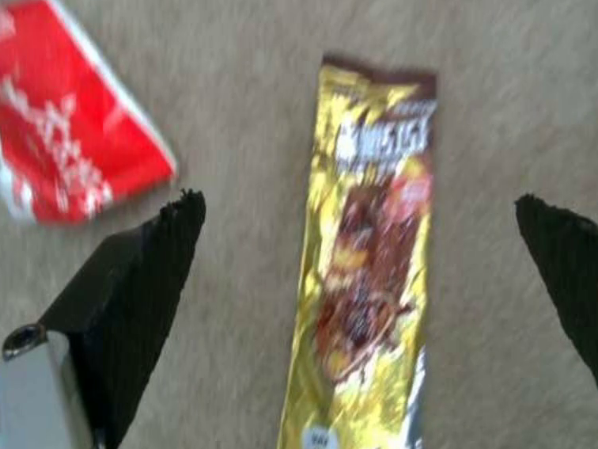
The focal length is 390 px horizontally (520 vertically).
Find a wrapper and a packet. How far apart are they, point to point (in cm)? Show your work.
Wrapper: at (54, 142), depth: about 23.0 cm
Packet: at (371, 262), depth: about 22.3 cm
Difference across the image: about 19.7 cm
Depth difference = 23.0 - 22.3 = 0.7 cm
Straight-line distance = sqrt(difference across the image^2 + depth difference^2) = sqrt(19.7^2 + 0.7^2) = 19.7 cm
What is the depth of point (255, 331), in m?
0.23
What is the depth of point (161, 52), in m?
0.28
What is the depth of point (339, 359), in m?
0.21
